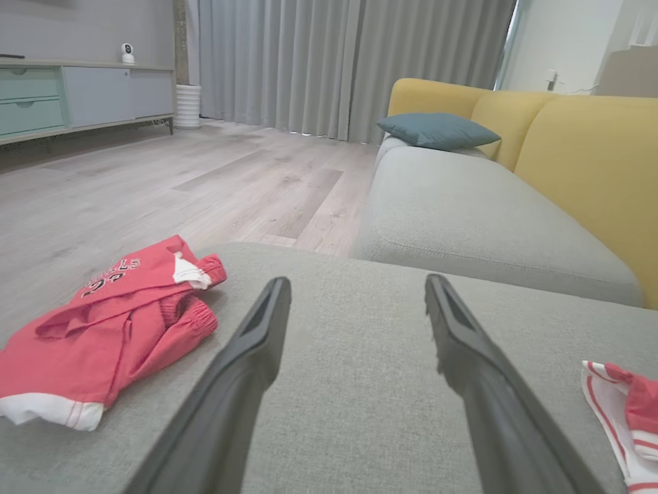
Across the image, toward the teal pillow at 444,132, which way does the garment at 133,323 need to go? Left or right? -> right
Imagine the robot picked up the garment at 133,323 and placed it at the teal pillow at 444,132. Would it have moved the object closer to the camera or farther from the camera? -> farther
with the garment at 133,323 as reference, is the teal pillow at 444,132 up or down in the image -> up
